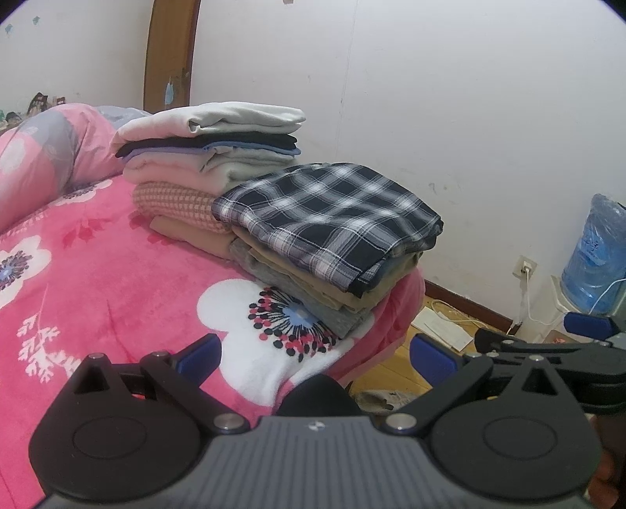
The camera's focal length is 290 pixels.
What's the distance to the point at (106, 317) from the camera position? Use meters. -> approximately 0.303 m
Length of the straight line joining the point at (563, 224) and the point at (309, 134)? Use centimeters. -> approximately 123.7 cm
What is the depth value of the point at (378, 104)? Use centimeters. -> approximately 109.8 cm
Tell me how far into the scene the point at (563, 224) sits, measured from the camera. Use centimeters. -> approximately 84.1 cm
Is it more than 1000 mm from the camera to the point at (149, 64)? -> yes
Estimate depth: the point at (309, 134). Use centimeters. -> approximately 134.2 cm
